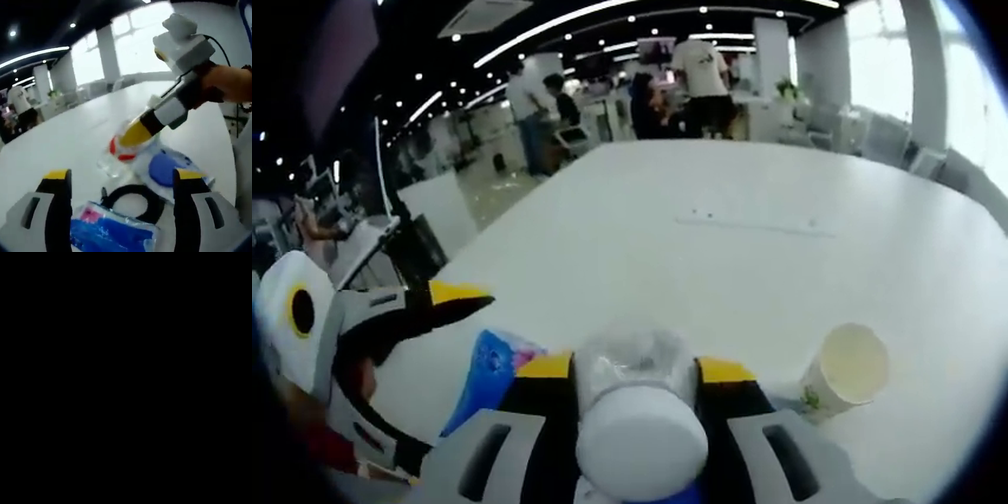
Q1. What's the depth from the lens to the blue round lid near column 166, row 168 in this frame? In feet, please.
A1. I'd estimate 0.7 feet.

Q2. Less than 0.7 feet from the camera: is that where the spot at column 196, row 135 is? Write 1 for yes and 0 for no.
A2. 0

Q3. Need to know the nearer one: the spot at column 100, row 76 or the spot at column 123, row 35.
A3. That's the spot at column 123, row 35.

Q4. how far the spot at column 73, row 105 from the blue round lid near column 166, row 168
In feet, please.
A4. The distance is about 8.4 feet.

